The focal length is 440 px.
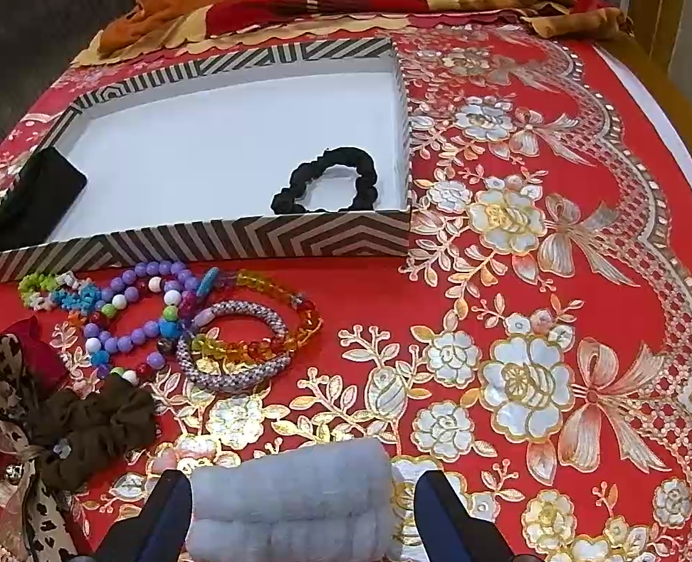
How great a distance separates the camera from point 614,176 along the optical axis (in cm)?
27.9

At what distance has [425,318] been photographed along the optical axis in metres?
0.222

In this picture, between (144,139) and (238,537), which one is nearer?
(238,537)

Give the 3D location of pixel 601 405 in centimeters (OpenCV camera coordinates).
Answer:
(12.8, 5.4, 18.4)

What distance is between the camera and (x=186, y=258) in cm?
25.5

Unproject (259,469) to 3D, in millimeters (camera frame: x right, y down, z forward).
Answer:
(-31, 69, 148)

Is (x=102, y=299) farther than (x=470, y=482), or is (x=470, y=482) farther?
(x=102, y=299)

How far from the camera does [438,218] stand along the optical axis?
262 millimetres

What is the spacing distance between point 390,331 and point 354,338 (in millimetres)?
18

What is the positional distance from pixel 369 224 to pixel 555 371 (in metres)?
0.118

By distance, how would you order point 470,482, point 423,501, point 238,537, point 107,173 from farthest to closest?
1. point 107,173
2. point 470,482
3. point 238,537
4. point 423,501

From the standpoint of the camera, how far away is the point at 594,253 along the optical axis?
0.238m

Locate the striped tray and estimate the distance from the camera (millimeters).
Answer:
(221,240), 239 millimeters

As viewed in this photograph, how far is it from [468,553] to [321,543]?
0.260 feet

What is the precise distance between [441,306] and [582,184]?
153 millimetres

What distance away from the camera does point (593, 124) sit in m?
0.318

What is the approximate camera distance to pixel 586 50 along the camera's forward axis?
16.08 inches

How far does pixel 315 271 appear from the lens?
0.247 m

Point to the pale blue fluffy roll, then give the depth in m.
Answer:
(292, 514), 0.137 m
